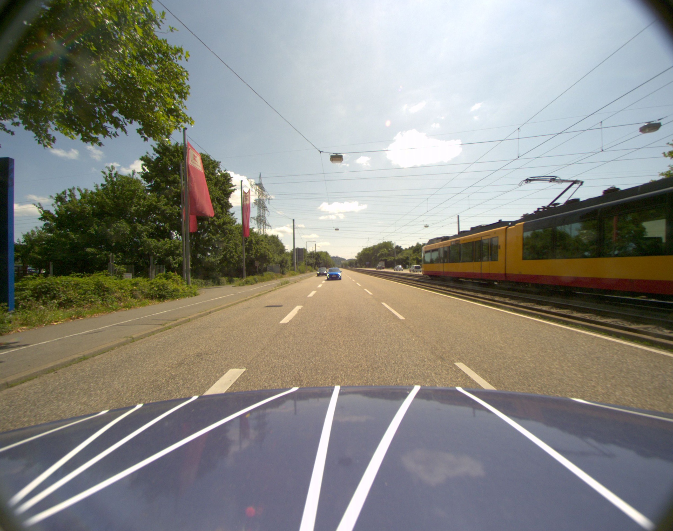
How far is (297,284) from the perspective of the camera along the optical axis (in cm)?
2341

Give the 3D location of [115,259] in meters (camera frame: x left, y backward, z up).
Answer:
(15.61, -16.59, 0.63)

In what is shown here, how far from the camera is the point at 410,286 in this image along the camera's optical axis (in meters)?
16.6

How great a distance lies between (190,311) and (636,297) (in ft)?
48.9

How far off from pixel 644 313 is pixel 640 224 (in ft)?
12.7

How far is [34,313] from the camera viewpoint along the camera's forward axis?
7.87 metres

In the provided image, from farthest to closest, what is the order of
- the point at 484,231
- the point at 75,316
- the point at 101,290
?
the point at 484,231
the point at 101,290
the point at 75,316

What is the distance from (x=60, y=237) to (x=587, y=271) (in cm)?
2763

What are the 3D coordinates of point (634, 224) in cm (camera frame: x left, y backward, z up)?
(-1112, -886, 165)

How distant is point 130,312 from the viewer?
9.23m

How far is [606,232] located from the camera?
9556 mm

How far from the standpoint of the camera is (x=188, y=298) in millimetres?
12806

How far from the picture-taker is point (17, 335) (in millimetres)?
6049

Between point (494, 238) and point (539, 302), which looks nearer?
point (539, 302)

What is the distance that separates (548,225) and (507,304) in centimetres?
358

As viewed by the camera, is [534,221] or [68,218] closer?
[534,221]

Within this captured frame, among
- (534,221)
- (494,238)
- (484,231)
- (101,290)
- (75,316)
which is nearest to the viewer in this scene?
(75,316)

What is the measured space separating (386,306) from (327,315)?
2.57m

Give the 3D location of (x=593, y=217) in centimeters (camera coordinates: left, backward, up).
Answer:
(-865, -800, 171)

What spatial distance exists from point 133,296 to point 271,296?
6393 mm

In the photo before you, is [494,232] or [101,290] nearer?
[101,290]

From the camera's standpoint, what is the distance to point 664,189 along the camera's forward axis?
20.9 ft

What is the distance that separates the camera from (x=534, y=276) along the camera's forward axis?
10445 mm
